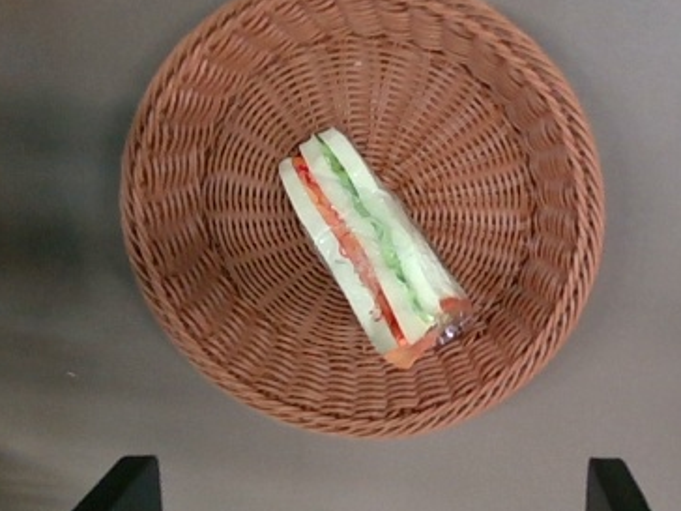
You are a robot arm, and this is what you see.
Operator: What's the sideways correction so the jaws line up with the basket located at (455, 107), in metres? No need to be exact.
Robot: 0.03 meters to the right, roughly.
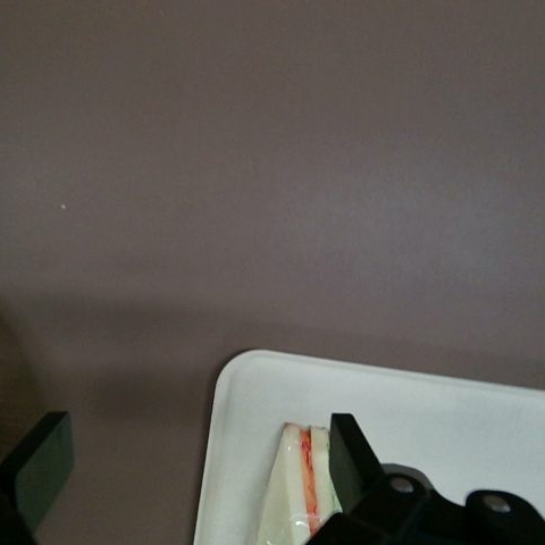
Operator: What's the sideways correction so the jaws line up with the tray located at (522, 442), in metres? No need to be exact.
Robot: 0.23 meters to the right, roughly.
